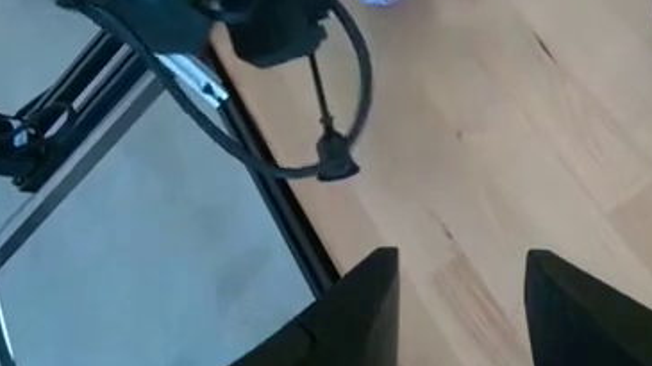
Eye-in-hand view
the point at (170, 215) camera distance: 179.9 cm
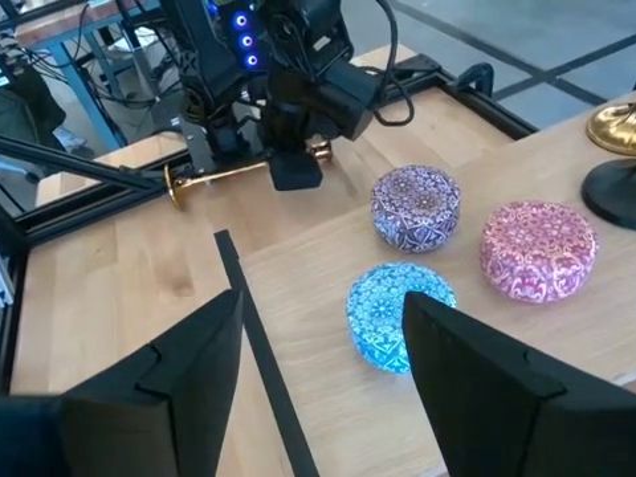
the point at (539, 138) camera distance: 38.4 cm
